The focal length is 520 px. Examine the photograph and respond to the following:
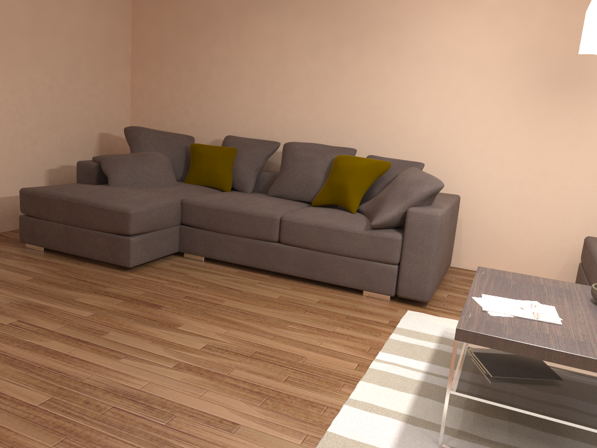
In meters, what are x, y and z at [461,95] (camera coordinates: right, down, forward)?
(1.56, -1.23, 4.94)

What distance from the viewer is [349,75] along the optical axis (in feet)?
17.5

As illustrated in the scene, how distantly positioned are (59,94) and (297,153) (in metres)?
2.67

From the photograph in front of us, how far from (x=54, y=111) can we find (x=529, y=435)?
5.26 metres

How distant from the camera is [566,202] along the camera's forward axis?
4731 mm

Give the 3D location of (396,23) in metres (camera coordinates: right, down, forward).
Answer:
(0.96, -1.97, 5.08)

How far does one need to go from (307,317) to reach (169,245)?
1654 mm

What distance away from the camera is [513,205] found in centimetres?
491

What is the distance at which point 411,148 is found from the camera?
17.1 feet

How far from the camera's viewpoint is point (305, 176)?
16.2 feet

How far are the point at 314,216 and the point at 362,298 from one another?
78 centimetres

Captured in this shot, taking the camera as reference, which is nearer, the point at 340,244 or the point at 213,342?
the point at 213,342

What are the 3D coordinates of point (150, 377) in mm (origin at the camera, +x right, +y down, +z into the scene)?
(-756, 783, 2646)

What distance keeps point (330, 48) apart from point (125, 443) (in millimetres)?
4374

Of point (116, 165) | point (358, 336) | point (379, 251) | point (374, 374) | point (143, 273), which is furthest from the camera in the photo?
point (116, 165)

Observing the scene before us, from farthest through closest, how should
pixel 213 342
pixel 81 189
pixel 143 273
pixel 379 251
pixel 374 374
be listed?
1. pixel 81 189
2. pixel 143 273
3. pixel 379 251
4. pixel 213 342
5. pixel 374 374

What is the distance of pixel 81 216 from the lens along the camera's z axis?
4301 millimetres

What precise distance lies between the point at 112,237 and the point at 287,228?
4.68 feet

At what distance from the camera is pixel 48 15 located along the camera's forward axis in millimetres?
5235

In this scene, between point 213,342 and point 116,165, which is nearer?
point 213,342

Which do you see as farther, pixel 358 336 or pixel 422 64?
pixel 422 64

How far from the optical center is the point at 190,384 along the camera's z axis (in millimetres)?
2605

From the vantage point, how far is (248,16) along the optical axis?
5.69 m
